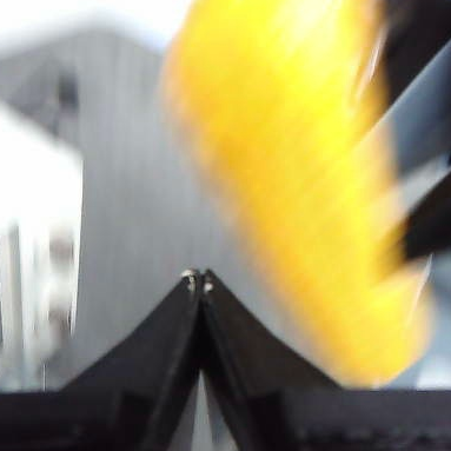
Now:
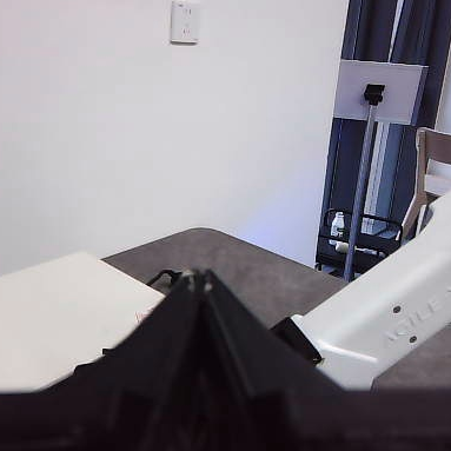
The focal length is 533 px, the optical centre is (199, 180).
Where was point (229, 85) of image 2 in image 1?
out of view
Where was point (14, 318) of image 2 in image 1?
out of view
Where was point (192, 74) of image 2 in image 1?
out of view
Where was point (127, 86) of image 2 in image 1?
out of view
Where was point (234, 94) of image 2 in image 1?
out of view
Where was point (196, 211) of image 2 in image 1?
[99, 6]
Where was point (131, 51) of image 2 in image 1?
out of view
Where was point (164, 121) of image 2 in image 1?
out of view
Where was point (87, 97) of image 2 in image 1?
out of view
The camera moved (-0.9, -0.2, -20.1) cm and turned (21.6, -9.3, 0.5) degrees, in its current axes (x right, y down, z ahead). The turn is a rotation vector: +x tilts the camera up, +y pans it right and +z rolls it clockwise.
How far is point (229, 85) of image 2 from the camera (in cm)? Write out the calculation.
In image 1: out of view, so can't triangulate
Depth by eye: about 133.9 cm
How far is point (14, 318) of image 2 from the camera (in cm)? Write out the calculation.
In image 1: out of view, so can't triangulate
Depth by eye: about 56.5 cm
